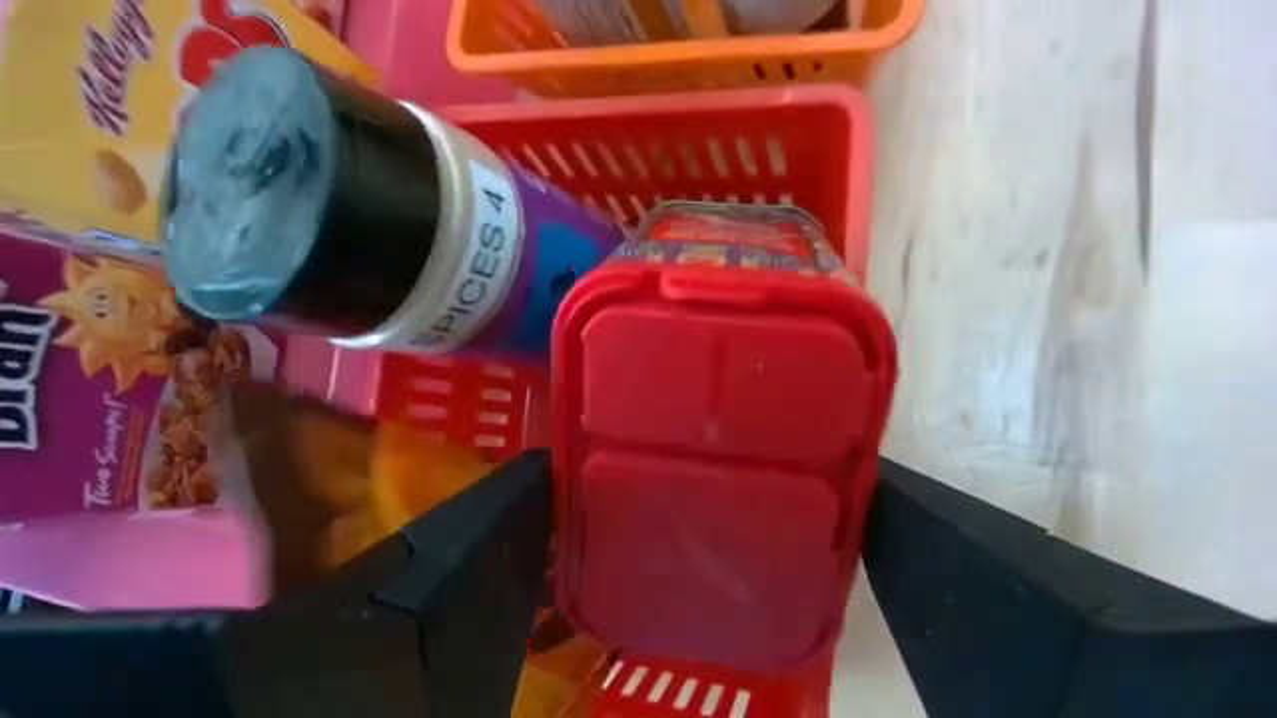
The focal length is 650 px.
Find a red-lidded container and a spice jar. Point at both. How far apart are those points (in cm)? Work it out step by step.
Red-lidded container: pixel (721, 431), depth: about 9.2 cm
Spice jar: pixel (352, 200), depth: about 9.6 cm
Gap across the image: about 6.4 cm
Depth gap = 9.6 - 9.2 = 0.4 cm
Straight-line distance = sqrt(gap across the image^2 + depth gap^2) = sqrt(6.4^2 + 0.4^2) = 6.4 cm
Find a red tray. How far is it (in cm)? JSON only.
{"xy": [801, 148], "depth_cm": 14.4}
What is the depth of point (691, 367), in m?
0.09
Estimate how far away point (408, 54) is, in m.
0.24
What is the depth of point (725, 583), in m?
0.10
